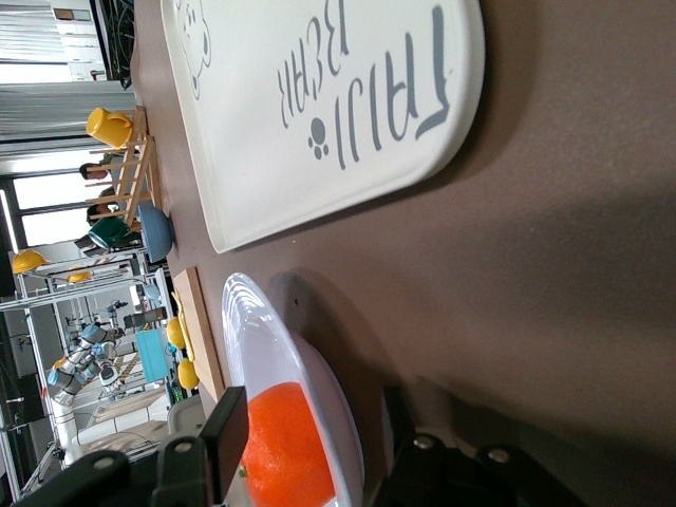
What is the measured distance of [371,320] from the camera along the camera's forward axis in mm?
190

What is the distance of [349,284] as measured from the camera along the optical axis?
7.97 inches

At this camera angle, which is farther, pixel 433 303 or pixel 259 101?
pixel 259 101

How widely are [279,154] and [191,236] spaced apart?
0.477 metres

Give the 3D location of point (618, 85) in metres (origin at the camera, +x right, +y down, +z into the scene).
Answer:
(0.055, -0.034, 0.081)

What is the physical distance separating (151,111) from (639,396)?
91.9 centimetres

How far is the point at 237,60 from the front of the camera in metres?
0.274

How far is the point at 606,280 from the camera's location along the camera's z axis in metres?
0.090

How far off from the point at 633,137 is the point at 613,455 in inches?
2.91

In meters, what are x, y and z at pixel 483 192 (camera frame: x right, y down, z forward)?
(0.041, -0.018, 0.116)

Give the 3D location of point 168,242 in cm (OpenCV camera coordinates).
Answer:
(-38.9, -2.9, 92.1)

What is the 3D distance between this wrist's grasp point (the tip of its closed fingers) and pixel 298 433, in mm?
49

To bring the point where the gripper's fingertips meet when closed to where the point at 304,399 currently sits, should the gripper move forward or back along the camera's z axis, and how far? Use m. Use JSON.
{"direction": "forward", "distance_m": 0.052}

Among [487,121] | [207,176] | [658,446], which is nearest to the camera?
[658,446]

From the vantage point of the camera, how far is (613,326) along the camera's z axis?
9.1cm

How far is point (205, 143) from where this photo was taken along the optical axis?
1.347ft

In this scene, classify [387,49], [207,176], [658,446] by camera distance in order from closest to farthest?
1. [658,446]
2. [387,49]
3. [207,176]

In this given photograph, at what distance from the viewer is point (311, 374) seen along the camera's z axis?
7.17 inches

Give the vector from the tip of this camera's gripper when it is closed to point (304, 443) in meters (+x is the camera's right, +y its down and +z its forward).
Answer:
(-0.007, 0.032, 0.036)

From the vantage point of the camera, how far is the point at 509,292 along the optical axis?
4.53 inches

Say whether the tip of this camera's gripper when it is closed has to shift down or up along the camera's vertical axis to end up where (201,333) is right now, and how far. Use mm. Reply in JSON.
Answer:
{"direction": "down", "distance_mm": 73}

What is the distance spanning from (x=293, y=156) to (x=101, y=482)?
0.556 ft

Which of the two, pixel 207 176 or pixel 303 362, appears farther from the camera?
pixel 207 176

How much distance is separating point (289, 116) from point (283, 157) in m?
0.027

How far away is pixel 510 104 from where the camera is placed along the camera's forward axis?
103 millimetres

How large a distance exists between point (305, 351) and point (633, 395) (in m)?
0.144

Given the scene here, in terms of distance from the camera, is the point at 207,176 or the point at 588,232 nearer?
the point at 588,232
